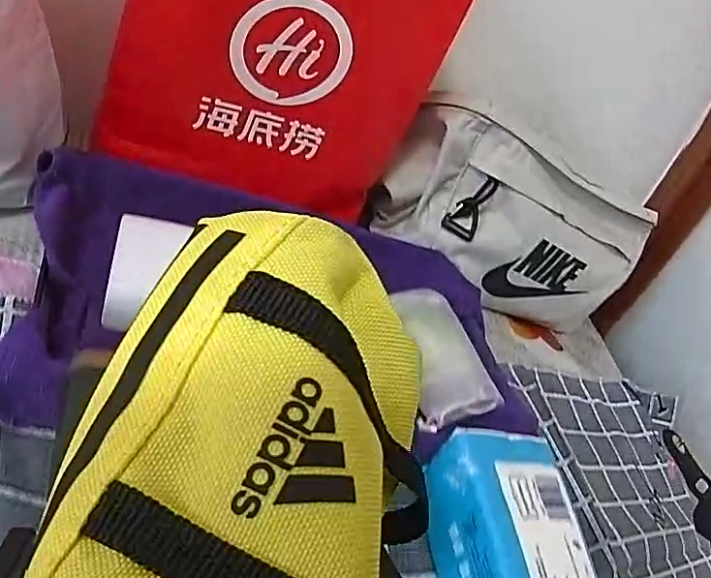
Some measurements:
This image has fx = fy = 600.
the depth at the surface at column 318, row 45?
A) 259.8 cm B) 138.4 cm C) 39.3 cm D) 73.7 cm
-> C
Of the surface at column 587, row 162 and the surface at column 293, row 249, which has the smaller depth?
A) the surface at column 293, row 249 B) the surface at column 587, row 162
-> A
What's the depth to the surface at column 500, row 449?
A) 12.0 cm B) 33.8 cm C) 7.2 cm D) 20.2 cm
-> B
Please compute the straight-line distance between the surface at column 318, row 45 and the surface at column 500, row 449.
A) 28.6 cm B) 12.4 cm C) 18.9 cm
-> A
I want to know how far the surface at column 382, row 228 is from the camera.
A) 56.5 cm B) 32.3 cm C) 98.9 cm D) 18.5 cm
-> A
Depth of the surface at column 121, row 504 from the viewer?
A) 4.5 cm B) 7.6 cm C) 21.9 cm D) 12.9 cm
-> B
